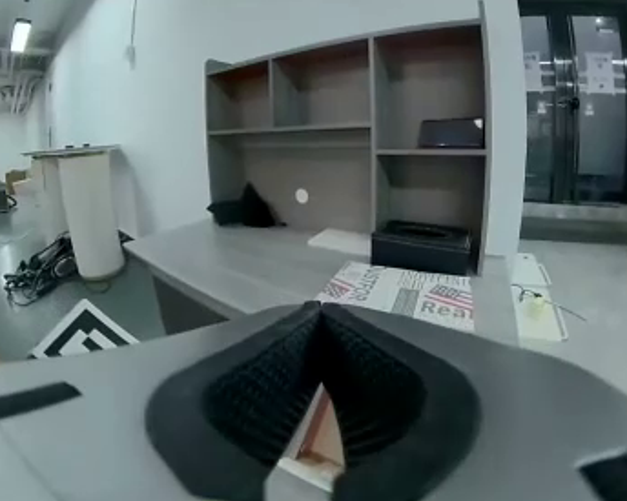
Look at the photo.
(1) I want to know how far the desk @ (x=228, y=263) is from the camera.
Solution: 71 centimeters
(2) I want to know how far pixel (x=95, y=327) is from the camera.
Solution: 21 centimeters
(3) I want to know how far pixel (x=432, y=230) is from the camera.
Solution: 59 centimeters
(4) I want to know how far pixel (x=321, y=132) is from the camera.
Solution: 78 centimeters
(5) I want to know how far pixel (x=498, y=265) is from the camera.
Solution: 61 centimeters
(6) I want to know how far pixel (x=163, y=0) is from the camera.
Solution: 99 centimeters
